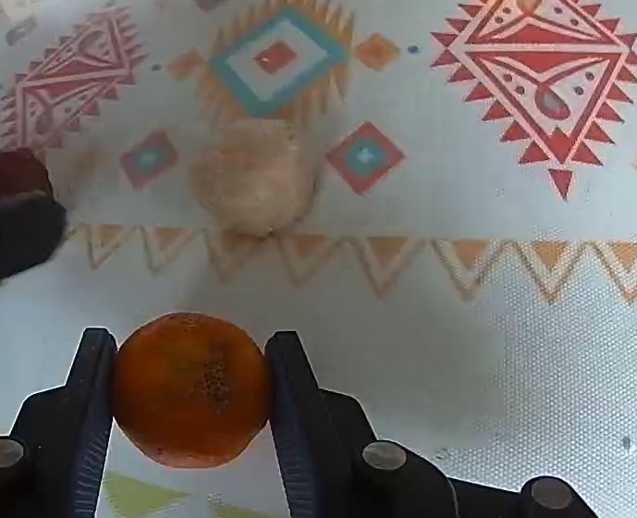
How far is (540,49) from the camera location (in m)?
0.167

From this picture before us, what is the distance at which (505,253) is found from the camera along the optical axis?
0.138 m

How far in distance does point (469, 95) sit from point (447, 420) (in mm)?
95

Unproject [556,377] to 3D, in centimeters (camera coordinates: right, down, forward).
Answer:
(5.5, 2.7, 12.1)

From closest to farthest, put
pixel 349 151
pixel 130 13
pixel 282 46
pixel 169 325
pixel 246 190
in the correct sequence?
pixel 169 325 < pixel 246 190 < pixel 349 151 < pixel 282 46 < pixel 130 13

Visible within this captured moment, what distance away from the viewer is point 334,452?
3.41 inches

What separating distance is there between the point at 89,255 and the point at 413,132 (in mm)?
104

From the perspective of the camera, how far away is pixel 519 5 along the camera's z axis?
0.179 m

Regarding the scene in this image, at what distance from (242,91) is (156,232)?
59 mm

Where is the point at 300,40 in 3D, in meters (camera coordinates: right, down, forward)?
(-0.004, -0.078, 0.193)

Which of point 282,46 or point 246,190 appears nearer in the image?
point 246,190

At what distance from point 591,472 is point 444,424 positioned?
37 mm

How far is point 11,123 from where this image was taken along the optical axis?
0.685ft

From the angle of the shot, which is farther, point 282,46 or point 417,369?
point 282,46

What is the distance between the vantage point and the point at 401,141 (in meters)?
0.161

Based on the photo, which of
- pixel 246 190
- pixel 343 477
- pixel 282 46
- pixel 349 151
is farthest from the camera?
pixel 282 46

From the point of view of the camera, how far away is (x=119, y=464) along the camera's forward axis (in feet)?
0.424

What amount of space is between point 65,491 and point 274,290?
0.273 ft

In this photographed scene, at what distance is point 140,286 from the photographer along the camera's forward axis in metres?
0.155

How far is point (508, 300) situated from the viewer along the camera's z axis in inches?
5.19

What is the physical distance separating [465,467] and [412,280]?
0.047 metres

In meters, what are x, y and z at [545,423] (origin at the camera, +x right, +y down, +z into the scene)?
(0.052, 0.037, 0.116)
